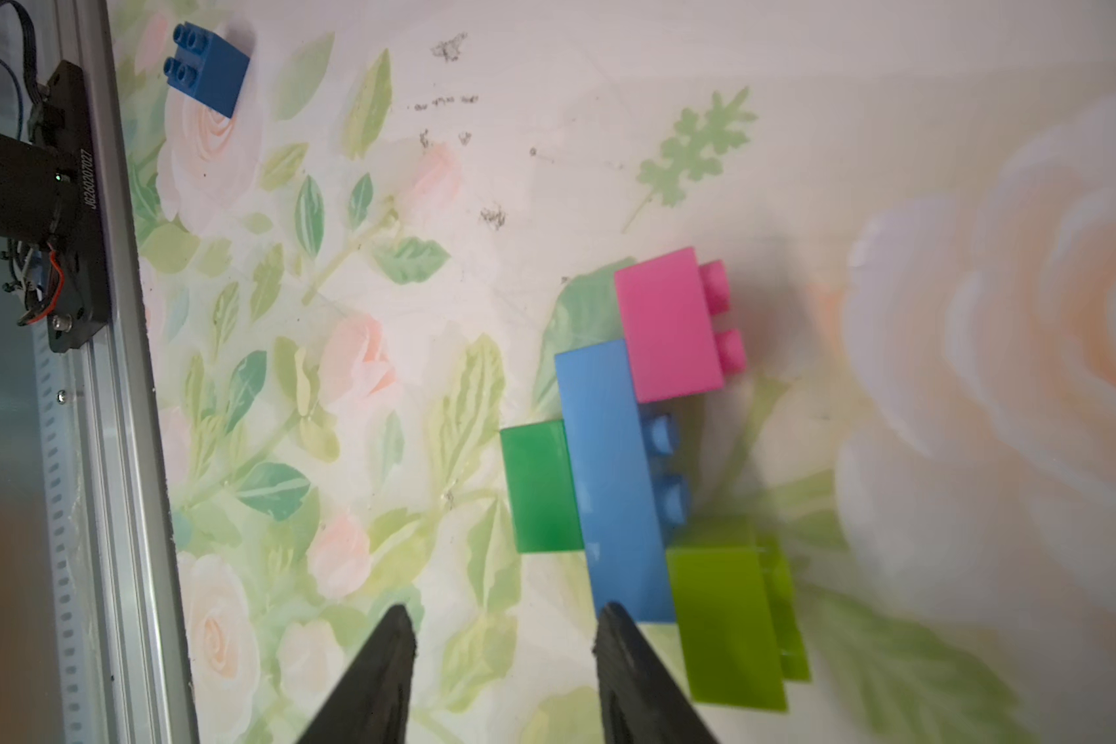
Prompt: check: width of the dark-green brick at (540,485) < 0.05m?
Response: yep

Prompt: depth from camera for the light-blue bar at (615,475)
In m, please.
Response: Looks like 0.120m.

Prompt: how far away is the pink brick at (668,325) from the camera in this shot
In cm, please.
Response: About 11.2cm.

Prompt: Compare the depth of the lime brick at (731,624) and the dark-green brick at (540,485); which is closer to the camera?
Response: The lime brick, by the look of it.

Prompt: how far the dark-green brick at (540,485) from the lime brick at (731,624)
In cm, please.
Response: Somewhere around 5.6cm.

